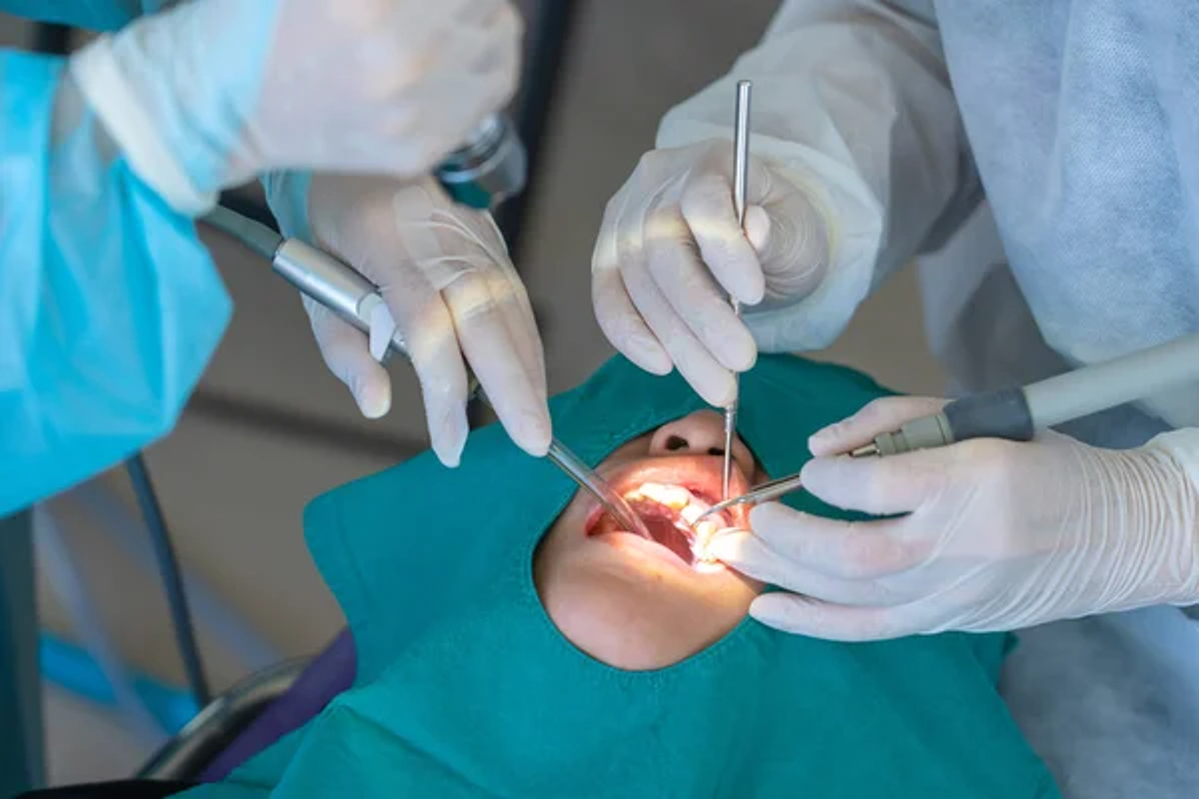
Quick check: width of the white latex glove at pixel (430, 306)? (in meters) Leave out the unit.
0.093
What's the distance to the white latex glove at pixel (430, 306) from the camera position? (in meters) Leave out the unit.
0.790
